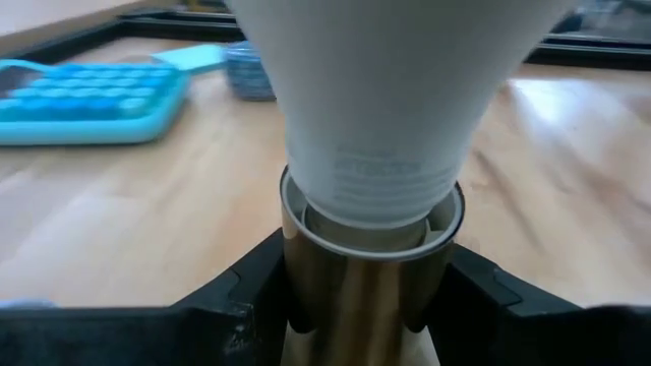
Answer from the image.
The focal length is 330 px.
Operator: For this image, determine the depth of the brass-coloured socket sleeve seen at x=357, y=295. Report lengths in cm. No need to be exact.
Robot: 7 cm
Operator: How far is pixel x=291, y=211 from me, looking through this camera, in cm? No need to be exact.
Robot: 7 cm
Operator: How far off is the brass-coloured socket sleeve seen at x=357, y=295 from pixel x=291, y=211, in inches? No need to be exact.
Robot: 1 in
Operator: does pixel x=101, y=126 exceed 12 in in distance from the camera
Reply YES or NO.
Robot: NO
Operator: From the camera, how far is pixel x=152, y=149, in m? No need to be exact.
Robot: 0.23 m
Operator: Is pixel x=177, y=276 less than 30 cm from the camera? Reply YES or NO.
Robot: YES
